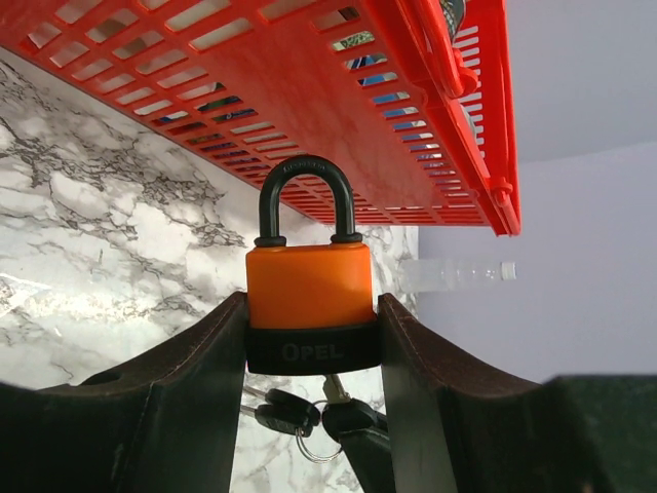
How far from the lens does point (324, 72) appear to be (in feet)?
0.699

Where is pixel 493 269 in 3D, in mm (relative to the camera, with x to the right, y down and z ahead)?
(284, 32, 704)

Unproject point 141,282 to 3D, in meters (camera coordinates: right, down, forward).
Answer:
(-0.144, 0.024, 0.304)

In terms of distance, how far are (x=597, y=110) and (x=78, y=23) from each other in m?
0.775

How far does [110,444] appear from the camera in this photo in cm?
5.4

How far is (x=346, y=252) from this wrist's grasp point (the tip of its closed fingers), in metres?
0.028

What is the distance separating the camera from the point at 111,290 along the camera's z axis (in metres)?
0.282

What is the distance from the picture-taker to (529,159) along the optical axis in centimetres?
86.2

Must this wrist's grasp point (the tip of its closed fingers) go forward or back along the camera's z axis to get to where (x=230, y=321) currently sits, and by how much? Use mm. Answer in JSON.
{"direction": "back", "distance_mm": 37}

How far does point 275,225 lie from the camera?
5.37 inches

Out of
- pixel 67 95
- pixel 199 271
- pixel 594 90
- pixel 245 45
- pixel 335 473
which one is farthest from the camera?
pixel 594 90

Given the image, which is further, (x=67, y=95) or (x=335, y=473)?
(x=335, y=473)

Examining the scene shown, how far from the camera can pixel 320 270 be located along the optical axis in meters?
0.130

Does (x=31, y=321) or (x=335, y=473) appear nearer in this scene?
(x=31, y=321)

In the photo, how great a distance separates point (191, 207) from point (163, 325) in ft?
0.336

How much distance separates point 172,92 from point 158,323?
17.1cm

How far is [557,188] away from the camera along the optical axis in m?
0.839

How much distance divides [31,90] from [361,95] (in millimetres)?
205

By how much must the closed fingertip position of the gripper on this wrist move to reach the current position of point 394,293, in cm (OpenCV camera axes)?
(12.6, 6.0, 61.0)

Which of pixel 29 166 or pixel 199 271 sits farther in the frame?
pixel 199 271

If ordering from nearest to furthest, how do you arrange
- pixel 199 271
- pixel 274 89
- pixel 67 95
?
pixel 274 89
pixel 67 95
pixel 199 271

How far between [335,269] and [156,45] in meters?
0.167

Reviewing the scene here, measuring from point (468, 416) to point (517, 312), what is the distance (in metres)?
0.854

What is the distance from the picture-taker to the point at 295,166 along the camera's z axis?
0.134m

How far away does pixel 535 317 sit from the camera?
79.7 cm

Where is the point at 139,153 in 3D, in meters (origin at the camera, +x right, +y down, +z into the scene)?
(-0.149, -0.076, 0.310)

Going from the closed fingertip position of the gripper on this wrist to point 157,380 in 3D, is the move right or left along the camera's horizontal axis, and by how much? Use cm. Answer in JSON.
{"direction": "left", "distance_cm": 2.5}
